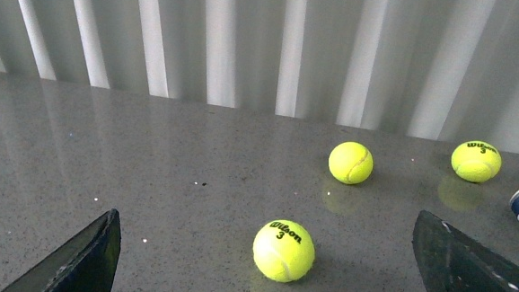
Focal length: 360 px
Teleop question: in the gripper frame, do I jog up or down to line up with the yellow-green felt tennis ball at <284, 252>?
Down
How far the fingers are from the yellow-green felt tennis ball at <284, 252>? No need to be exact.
About 290 mm
